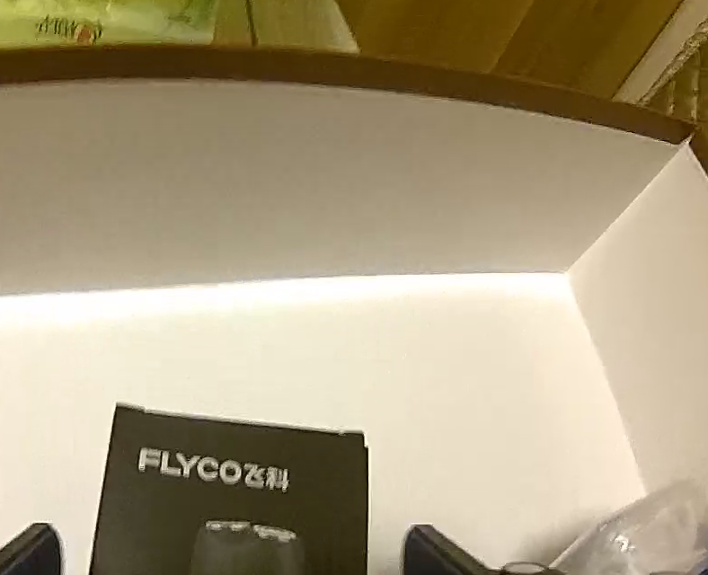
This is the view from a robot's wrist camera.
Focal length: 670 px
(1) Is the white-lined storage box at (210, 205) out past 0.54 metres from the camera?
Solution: No
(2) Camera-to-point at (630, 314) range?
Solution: Around 0.301 metres
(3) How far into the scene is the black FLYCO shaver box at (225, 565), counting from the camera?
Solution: Around 0.165 metres
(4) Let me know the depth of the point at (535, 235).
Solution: Around 0.300 metres
